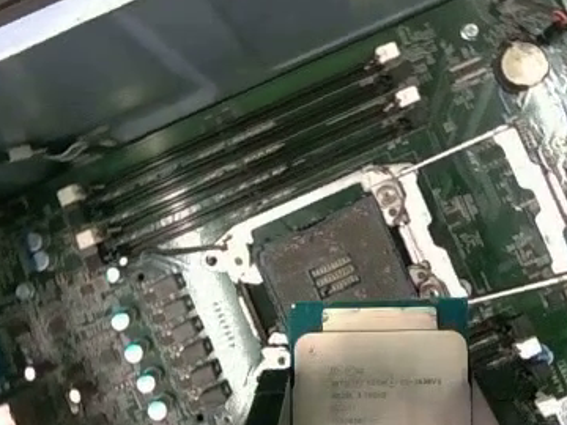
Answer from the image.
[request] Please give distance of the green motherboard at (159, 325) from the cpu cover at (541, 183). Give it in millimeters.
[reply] 178
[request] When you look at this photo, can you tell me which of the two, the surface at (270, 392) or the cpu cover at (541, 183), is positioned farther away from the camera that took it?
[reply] cpu cover at (541, 183)
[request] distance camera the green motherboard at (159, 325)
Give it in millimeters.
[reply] 285
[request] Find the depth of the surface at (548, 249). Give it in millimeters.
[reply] 263
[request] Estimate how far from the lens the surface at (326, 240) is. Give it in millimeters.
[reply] 272
